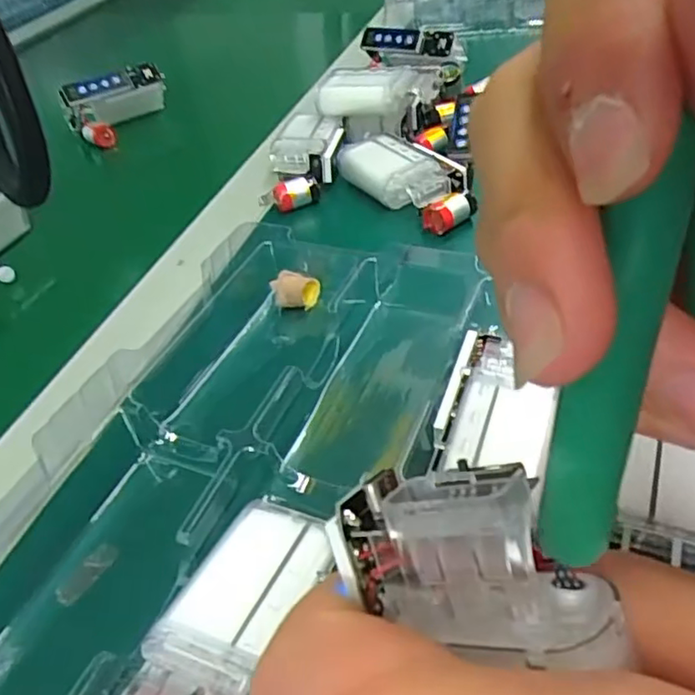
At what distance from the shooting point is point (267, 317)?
1.025ft

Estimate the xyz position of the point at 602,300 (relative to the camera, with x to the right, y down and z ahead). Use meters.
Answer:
(0.034, -0.006, 0.082)

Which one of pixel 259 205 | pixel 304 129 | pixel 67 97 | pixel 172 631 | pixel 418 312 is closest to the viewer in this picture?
pixel 172 631

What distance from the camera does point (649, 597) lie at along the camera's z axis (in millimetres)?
104

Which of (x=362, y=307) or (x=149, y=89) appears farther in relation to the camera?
(x=149, y=89)

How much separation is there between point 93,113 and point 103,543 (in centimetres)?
43.9

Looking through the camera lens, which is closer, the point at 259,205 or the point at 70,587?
the point at 70,587

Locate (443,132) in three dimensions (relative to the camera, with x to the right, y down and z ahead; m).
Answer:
(0.063, -0.141, 0.407)

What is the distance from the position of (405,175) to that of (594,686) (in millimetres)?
318

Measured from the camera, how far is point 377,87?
1.342 ft

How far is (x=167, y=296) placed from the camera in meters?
0.346

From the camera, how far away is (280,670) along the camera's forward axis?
0.314ft

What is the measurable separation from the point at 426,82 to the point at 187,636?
36.0cm

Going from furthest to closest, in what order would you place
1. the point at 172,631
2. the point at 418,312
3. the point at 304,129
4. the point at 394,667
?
1. the point at 304,129
2. the point at 418,312
3. the point at 172,631
4. the point at 394,667

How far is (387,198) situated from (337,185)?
4.4 centimetres

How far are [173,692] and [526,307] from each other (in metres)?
0.138

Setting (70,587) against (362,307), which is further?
(362,307)

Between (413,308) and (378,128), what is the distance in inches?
7.05

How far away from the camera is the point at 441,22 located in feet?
2.136

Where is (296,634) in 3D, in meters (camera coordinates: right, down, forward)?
(-0.008, 0.045, 0.098)

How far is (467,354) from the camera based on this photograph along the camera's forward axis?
243mm

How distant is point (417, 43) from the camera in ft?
1.639

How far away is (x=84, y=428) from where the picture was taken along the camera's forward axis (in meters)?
0.257
